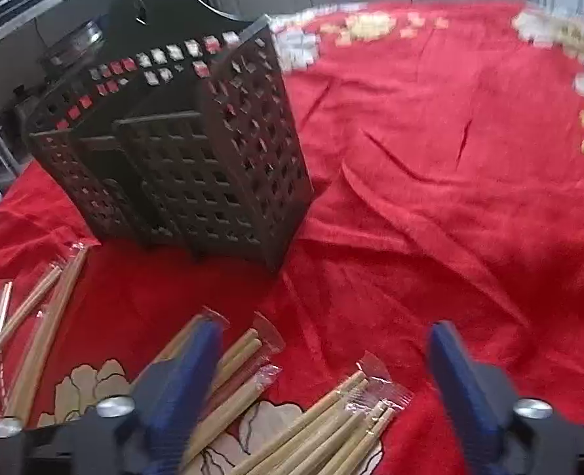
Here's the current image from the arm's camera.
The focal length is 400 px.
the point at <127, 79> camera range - 25.6 cm
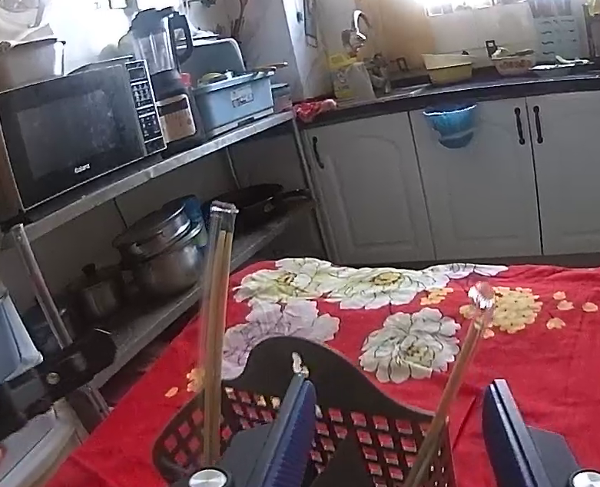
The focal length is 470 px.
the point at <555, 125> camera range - 134.6 cm
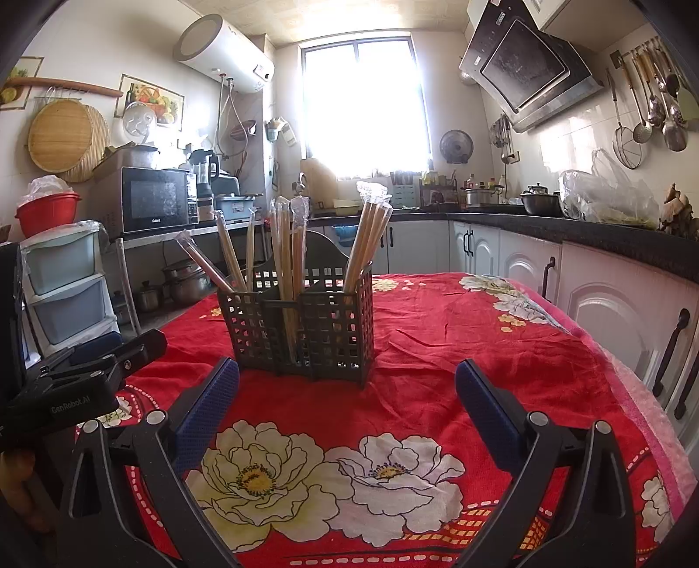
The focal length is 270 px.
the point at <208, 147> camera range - 160.6 cm
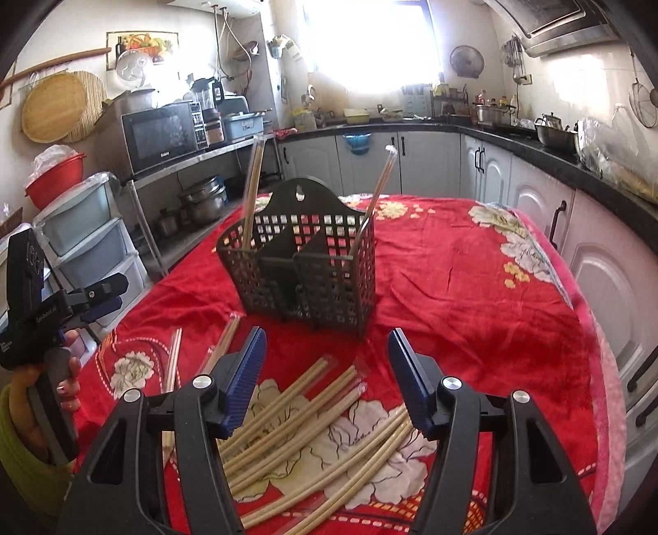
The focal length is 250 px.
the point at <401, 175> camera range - 154.0 cm
